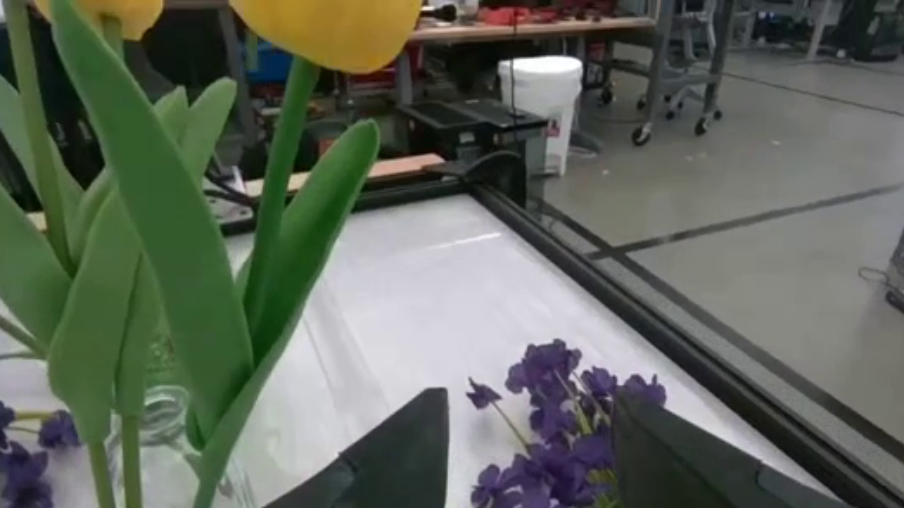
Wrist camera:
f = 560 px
Answer true or false: in the wrist camera view, the gripper is to the right of the green stem seen at (54,201). True
If a fog effect that thickens with distance were added to this image, which of the yellow tulip seen at (346,33) or the green stem seen at (54,201) would stay more clearly visible? The yellow tulip
A rope from the camera is just long enough to reach the yellow tulip seen at (346,33). Would it reach the green stem seen at (54,201) too? No
If the yellow tulip seen at (346,33) rolls and bumps the green stem seen at (54,201), does the green stem seen at (54,201) get pushed left or right as the camera sees it? Left
